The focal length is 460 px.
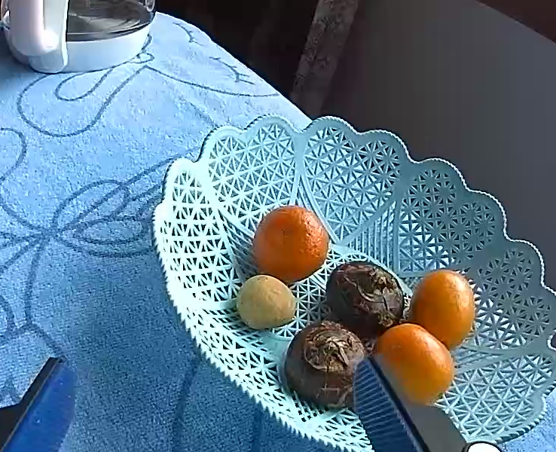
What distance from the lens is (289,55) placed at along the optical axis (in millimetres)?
1100

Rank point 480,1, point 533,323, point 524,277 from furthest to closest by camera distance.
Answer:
point 480,1, point 524,277, point 533,323

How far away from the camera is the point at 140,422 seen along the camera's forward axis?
0.170 m

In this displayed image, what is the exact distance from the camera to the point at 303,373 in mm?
189

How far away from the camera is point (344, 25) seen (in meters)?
1.032

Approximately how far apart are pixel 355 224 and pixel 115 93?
21.5 cm

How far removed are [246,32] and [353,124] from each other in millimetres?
377

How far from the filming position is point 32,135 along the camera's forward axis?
0.279 meters

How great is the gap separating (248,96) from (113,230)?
0.665ft

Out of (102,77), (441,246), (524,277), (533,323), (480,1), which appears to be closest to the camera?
(533,323)

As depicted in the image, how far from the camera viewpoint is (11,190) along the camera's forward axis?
9.43 inches

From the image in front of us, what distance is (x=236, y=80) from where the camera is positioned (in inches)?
16.36

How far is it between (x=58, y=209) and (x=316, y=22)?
3.047ft

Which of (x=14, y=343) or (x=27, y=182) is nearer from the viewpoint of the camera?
(x=14, y=343)

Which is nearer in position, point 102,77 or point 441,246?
point 441,246

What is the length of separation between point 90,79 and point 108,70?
0.030 meters

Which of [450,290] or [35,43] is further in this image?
[35,43]

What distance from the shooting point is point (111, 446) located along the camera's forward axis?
0.158 meters

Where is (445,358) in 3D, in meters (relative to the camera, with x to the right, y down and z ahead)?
(0.077, 0.059, 0.195)

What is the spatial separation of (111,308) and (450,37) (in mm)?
844

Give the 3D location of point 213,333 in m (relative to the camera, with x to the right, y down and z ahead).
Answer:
(-0.027, 0.045, 0.189)

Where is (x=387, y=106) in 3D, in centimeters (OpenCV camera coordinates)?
(25.1, -26.7, 100.2)

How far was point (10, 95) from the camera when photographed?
0.312 meters
